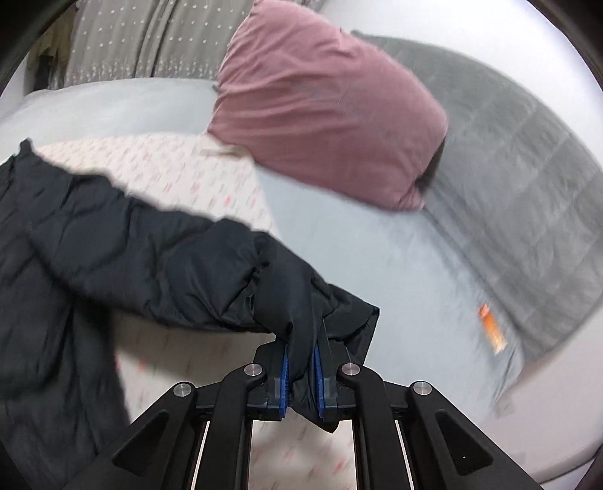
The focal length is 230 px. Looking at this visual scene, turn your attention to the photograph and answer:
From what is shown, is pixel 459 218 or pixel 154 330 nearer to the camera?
pixel 154 330

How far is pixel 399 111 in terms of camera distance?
1.389 feet

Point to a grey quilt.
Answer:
[527,181]

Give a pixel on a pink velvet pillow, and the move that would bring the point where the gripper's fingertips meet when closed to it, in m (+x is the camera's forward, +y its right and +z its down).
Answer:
[328,109], offset (0.260, 0.051, -0.346)

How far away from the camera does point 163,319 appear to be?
9.8cm

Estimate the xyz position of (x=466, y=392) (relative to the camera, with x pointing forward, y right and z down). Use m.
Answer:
(0.291, 0.297, 0.232)

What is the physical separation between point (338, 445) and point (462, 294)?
0.49 meters

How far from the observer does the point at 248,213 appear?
334 mm

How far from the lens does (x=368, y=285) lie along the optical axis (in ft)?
1.16

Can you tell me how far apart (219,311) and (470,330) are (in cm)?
54.3

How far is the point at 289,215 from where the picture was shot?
0.38 m

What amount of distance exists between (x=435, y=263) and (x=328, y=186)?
0.32 meters

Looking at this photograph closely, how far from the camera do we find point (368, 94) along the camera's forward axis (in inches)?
14.92

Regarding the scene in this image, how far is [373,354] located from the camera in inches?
10.90

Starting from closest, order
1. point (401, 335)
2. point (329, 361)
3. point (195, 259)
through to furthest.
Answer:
point (329, 361) < point (195, 259) < point (401, 335)

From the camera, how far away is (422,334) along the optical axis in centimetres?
33.6

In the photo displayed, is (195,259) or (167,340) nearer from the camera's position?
(195,259)

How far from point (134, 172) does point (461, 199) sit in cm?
75.0

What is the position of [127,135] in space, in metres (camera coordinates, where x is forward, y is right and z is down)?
(0.347, -0.391, -0.288)

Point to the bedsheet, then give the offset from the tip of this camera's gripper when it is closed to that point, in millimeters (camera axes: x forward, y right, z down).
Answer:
(169,173), offset (191, -222, -187)
